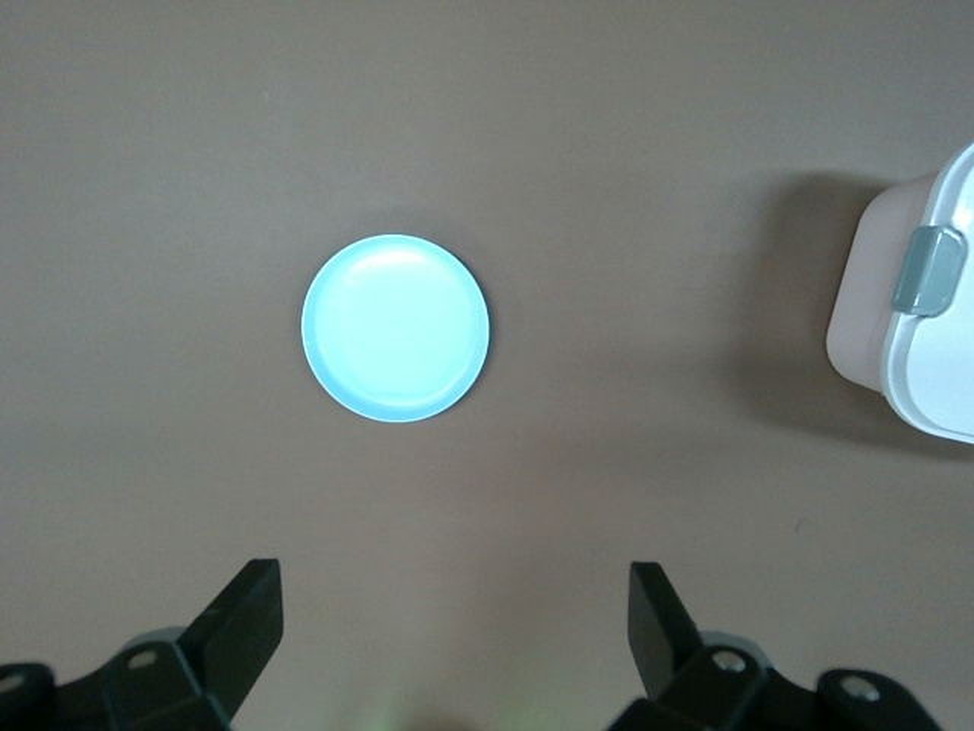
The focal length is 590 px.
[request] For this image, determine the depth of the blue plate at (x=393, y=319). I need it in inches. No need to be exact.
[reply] ~23 inches
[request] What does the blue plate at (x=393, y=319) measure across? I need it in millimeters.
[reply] ~187 millimeters
